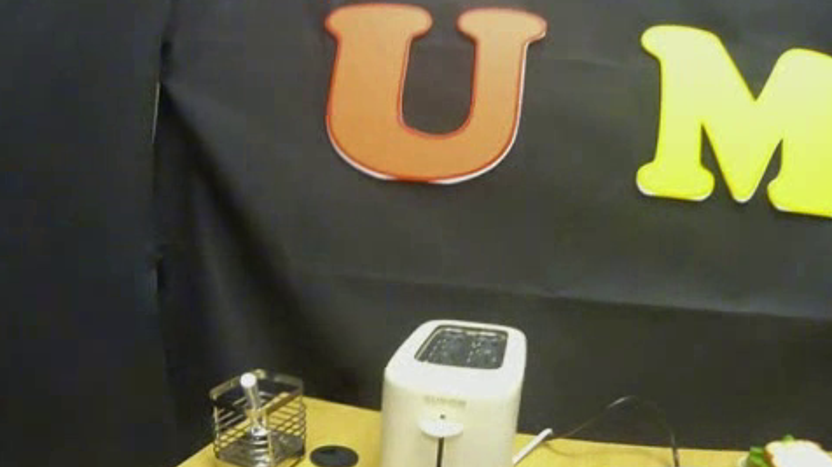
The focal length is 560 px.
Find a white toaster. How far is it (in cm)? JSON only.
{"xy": [458, 362], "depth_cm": 49.8}
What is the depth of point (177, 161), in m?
0.738
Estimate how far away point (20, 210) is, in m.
0.538
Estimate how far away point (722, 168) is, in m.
0.718
